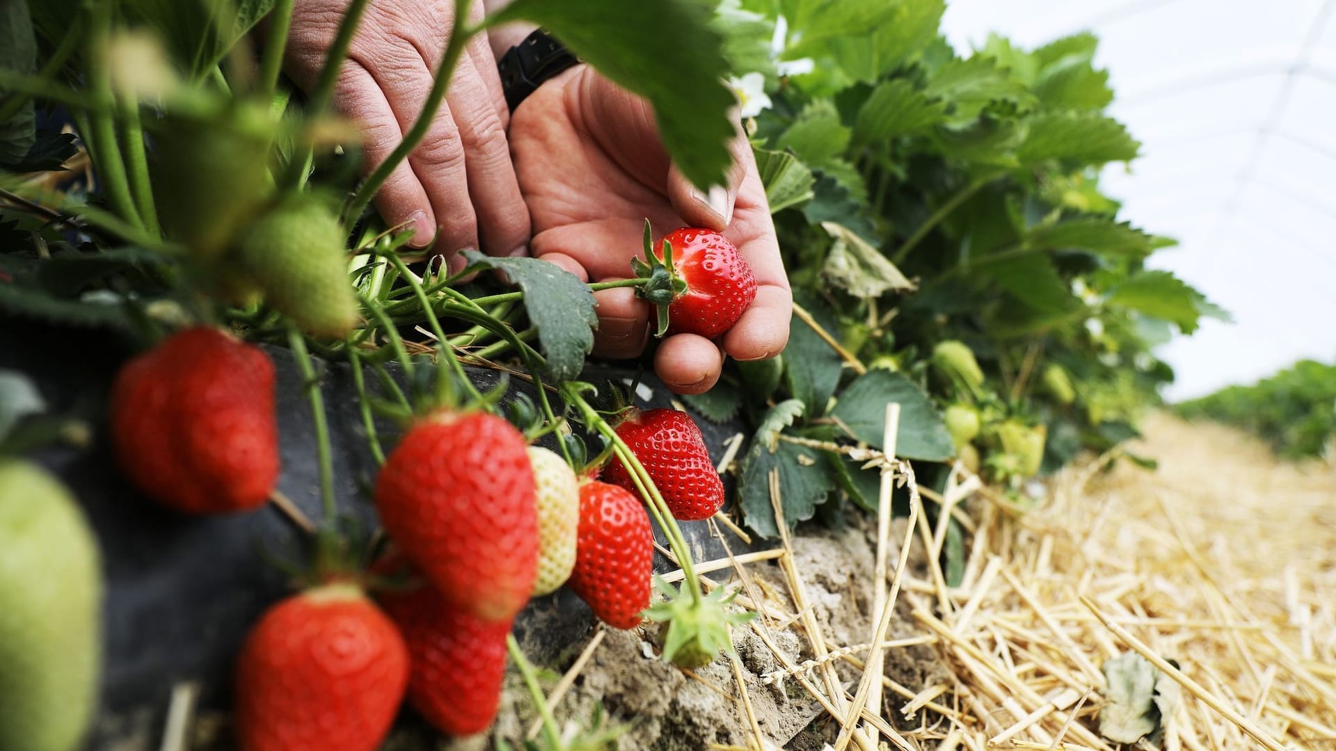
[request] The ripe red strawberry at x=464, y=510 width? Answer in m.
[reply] ~0.030 meters.
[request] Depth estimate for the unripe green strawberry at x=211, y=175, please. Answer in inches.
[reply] ~6.5 inches.
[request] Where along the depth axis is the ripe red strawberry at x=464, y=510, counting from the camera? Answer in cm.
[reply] ~18.7 centimeters.
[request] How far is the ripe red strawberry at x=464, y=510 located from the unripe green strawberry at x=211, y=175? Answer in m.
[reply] ~0.077 meters.
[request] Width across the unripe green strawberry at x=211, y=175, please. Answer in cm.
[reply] ~2.2 centimeters.
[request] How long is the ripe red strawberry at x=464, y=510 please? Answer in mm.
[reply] ~44 millimeters.
